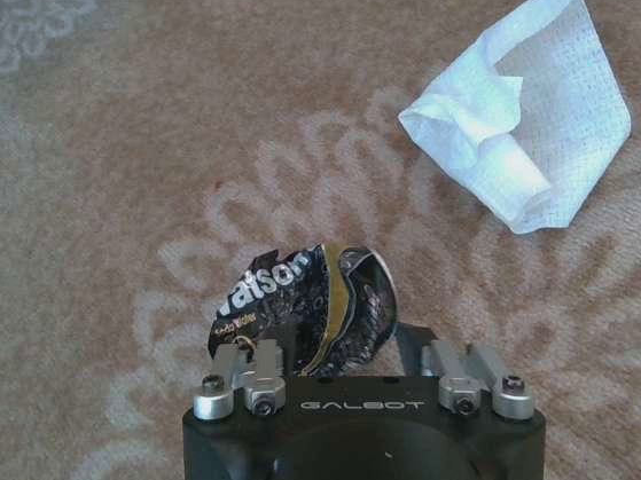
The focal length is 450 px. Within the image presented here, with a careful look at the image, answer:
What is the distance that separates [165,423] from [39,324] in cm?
12.6

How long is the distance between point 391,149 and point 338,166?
0.036m

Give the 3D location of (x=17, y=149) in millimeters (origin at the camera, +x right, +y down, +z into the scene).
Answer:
(-266, -80, 394)

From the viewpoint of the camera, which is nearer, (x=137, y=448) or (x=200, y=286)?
(x=137, y=448)

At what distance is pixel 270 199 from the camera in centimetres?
30.1

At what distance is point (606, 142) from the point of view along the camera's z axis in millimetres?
235

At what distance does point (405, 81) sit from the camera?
314 mm

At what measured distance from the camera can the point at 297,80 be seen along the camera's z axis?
34.1 cm

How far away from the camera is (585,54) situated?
0.784ft

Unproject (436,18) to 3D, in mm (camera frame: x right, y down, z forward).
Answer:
(87, -166, 333)

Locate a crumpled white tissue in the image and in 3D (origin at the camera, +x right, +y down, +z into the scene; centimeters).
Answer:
(525, 141), at (11.7, -5.6, 25.3)

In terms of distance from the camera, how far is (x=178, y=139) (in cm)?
34.8

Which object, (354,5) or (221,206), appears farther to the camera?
(354,5)

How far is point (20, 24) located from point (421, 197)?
48.6 centimetres

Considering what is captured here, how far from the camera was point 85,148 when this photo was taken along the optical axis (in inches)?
14.63

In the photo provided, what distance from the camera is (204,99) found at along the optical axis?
359 mm

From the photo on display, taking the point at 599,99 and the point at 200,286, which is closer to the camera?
the point at 599,99

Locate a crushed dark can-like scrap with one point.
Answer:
[309,306]

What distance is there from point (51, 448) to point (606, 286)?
12.67 inches
